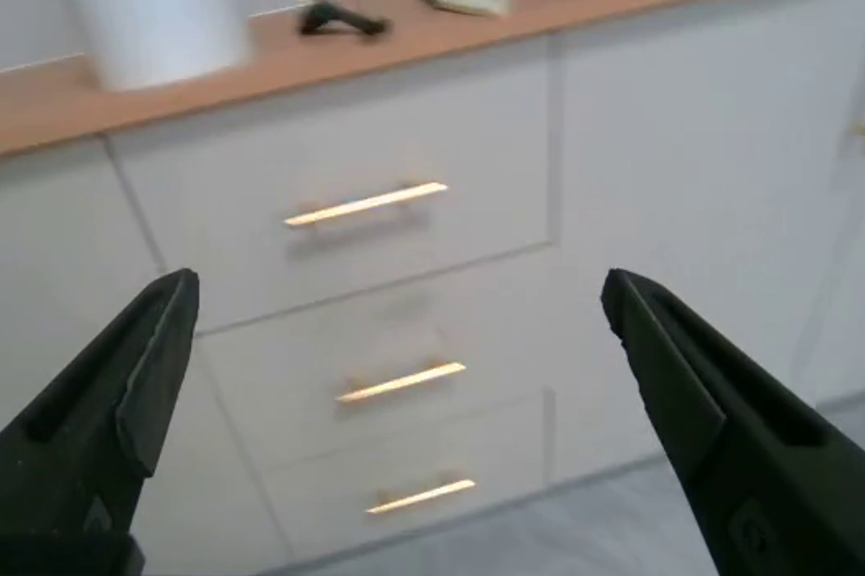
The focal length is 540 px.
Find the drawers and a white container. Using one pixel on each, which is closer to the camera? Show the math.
Drawers: at (368, 208), depth ~ 50.7 cm
White container: at (154, 33), depth ~ 42.4 cm
Comparison: 42.4 < 50.7
Answer: white container
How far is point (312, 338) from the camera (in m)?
0.604
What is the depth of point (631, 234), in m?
0.626
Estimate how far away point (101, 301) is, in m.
0.521
